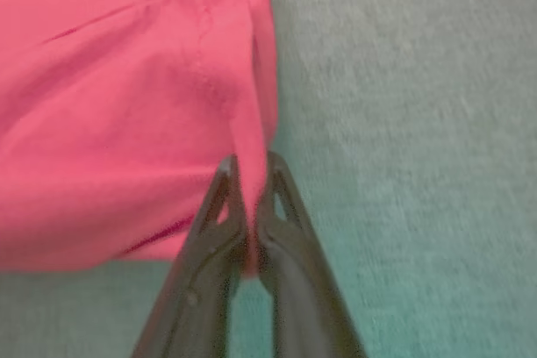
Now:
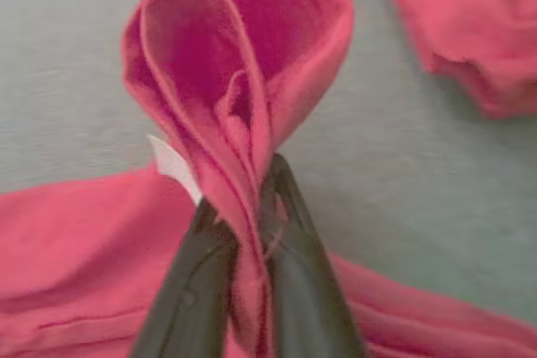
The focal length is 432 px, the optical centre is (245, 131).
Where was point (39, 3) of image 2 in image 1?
out of view
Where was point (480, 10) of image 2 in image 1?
out of view
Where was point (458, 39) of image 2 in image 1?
out of view
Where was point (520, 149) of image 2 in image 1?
out of view
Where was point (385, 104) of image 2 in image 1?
out of view
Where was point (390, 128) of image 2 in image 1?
out of view
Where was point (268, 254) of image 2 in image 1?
on the gripper
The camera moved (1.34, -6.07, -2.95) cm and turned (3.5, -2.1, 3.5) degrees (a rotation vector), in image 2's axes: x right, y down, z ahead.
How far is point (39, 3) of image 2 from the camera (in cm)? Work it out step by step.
Match in image 1: out of view, so can't triangulate
Depth by eye ≈ 30.7 cm
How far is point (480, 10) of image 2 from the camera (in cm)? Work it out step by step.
Match in image 1: out of view, so can't triangulate
Depth by eye ≈ 17.7 cm
